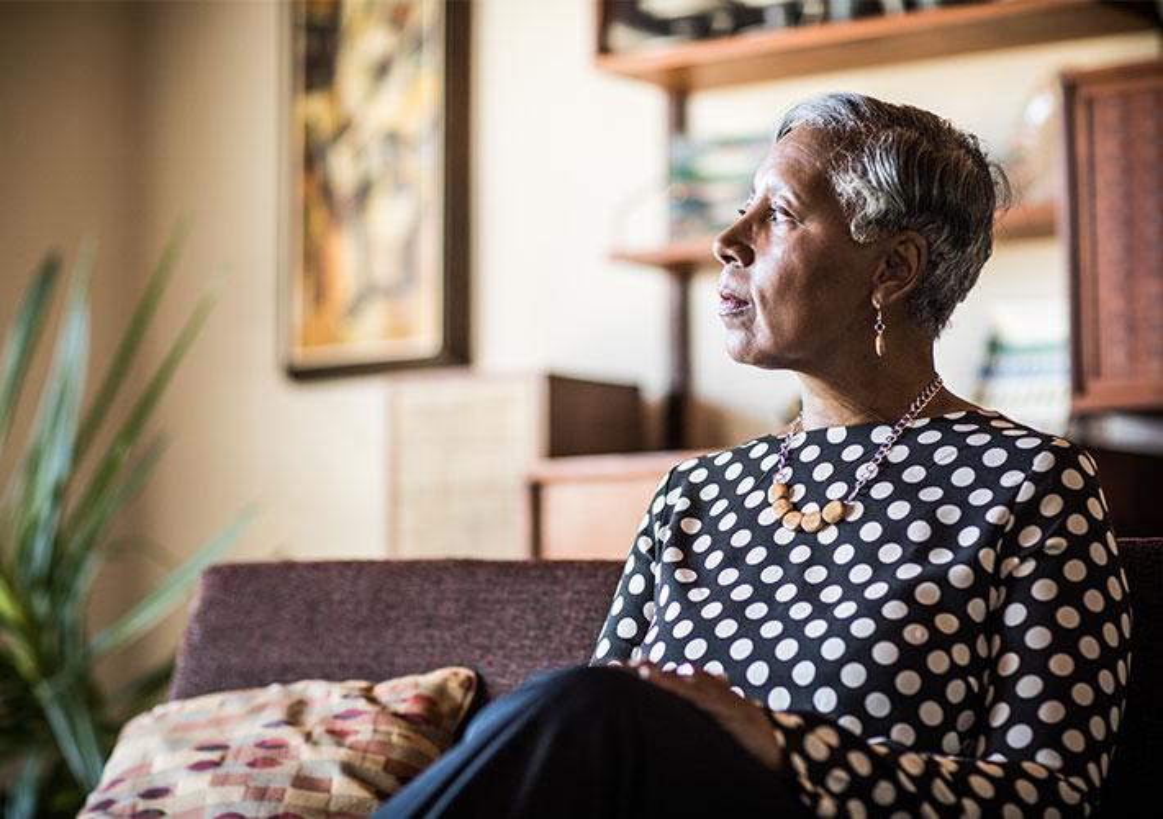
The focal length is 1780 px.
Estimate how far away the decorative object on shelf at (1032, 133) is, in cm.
344.7
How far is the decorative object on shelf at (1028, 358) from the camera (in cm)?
345.9
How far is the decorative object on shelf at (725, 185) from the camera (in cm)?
378.1
